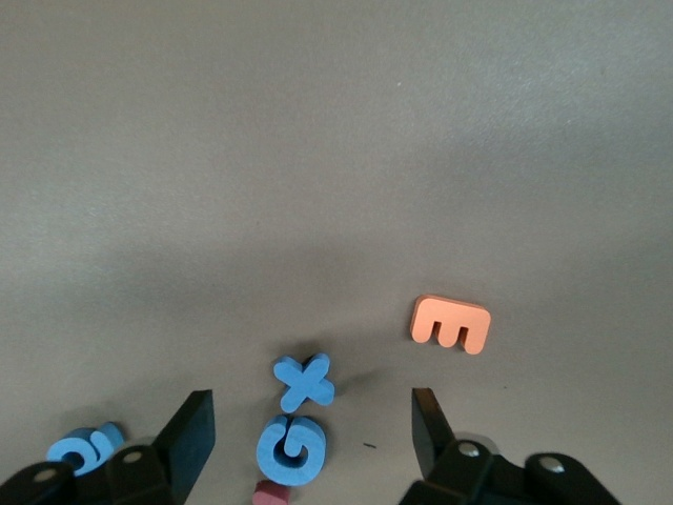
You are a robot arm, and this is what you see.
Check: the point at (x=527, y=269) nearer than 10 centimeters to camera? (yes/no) No.
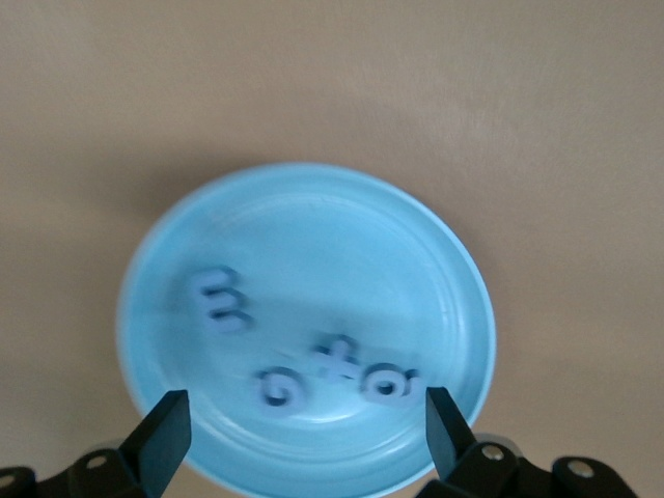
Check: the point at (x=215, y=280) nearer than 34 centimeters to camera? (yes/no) Yes.
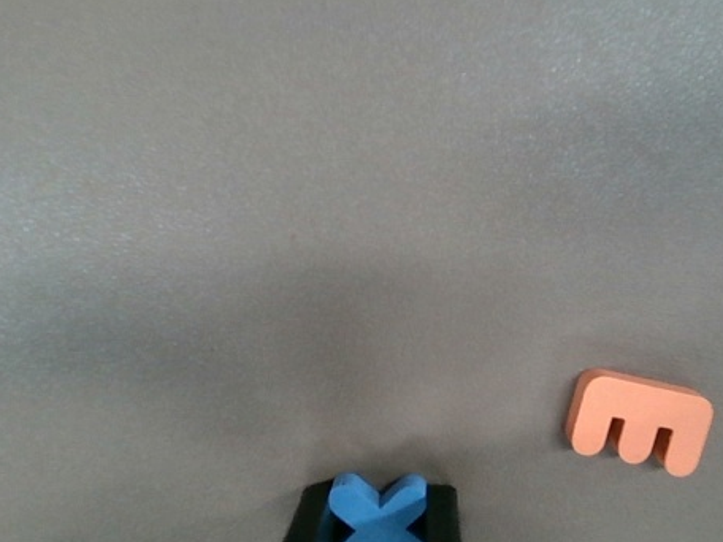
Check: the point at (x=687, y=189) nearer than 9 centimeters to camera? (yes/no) No.
